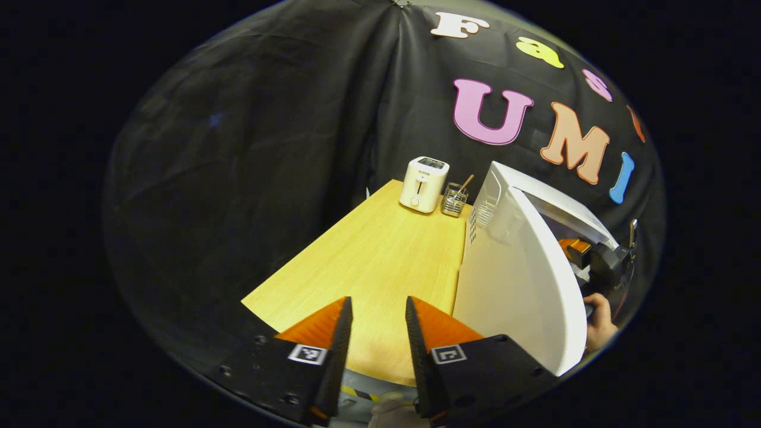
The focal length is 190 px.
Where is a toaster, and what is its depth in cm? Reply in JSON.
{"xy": [424, 183], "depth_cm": 56.3}
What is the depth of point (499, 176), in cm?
35.2
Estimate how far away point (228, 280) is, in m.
0.338
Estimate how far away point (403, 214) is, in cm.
58.8
